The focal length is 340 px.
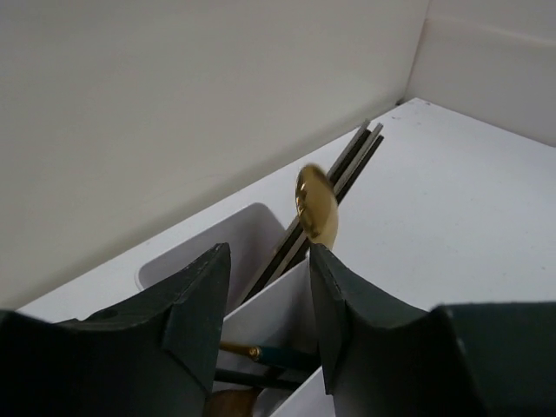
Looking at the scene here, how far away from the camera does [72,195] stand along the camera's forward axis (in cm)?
30.9

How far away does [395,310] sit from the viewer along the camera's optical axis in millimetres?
74

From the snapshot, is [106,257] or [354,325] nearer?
[354,325]

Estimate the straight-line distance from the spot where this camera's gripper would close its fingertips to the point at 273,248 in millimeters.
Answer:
79

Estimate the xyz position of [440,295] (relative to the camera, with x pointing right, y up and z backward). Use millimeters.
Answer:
(158, -82, -334)

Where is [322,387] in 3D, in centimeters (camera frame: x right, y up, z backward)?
(2.7, -11.0, -21.3)

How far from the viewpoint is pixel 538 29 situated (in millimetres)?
502

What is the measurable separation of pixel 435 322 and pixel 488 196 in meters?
0.485

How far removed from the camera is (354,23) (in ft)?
1.537

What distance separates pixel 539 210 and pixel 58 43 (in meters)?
0.538

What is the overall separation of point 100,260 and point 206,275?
308 mm

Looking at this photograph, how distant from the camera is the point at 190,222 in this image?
40.1cm

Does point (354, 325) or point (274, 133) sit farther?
point (274, 133)

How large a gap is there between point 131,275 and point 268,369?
7.59 inches

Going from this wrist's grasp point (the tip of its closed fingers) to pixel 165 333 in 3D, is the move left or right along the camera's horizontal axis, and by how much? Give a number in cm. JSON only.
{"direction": "left", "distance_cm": 1.9}

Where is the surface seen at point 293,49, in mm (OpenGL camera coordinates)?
(15, 198, -411)

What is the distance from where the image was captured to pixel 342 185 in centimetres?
20.4

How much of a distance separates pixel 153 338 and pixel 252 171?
415 millimetres

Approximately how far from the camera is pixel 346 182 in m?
0.203

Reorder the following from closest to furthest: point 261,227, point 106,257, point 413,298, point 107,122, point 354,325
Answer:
point 354,325 → point 261,227 → point 107,122 → point 413,298 → point 106,257

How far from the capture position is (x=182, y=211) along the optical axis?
1.362ft

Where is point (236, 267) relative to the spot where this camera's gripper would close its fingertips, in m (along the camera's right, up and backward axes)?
(-0.025, -0.022, -0.092)

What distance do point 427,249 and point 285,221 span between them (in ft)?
0.539

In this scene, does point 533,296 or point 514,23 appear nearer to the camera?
point 533,296

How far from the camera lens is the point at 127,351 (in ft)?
0.182

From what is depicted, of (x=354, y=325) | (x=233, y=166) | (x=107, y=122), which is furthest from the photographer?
(x=233, y=166)

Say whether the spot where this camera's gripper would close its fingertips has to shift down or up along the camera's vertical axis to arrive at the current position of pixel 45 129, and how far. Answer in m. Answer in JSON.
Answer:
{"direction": "up", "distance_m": 0.083}
